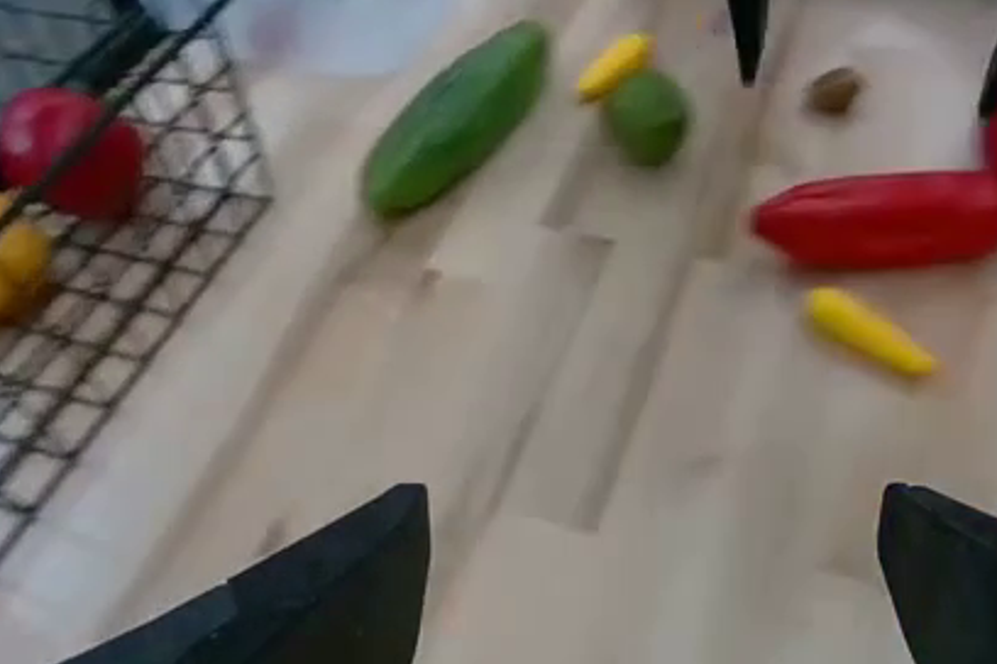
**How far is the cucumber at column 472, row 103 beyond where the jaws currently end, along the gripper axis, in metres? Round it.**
roughly 0.36 metres

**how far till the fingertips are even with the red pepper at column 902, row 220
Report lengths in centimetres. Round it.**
roughly 27 centimetres

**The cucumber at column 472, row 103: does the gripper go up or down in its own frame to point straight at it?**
up

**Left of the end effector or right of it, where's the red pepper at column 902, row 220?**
right

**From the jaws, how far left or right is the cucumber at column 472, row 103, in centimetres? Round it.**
left by 7 centimetres

